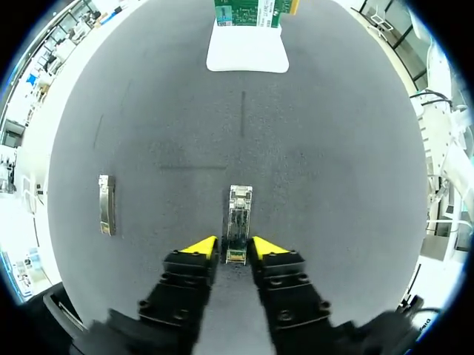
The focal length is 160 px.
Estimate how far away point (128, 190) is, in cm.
11.3
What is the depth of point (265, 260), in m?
0.074
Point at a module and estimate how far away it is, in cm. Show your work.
Pixel: (238, 211)
Endpoints: (227, 223), (249, 225)
Size in pixels = √((249 − 227)² + (225 − 223)²) = 22 px
Physical size ≈ 1.6 cm
Distance from the camera = focal length × physical size ÷ size in pixels = 160 × 1.6 ÷ 22 = 11.6 cm
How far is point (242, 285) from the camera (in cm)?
10.6
